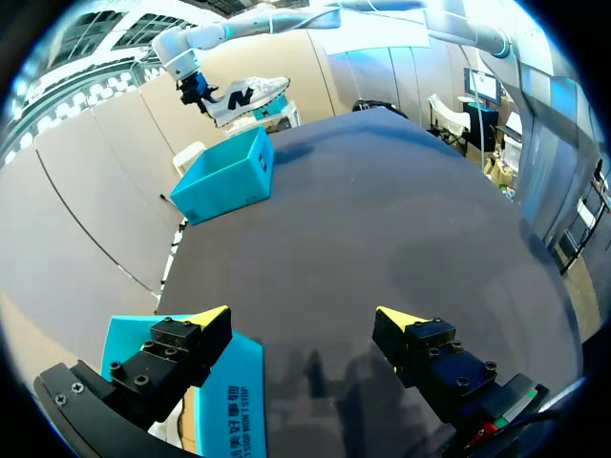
**What distance separates the table seen at [383, 219] from the camera in m? Roughly is fine. Answer in JSON.**
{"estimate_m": 0.40}

**From the camera's point of view, is point [410, 201] more than 0.2 metres away? Answer in JSON.**
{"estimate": true}

**What's the depth to point [297, 68] in m? Roughly is fine. Answer in JSON.**
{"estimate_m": 1.73}

**Which has more distance from the camera: point [362, 84] or point [441, 260]? Answer in JSON.**
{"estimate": "point [362, 84]"}

**For this image, determine the depth of point [273, 324]. Give it in m. Roughly is fine. Answer in JSON.**
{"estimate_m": 0.32}

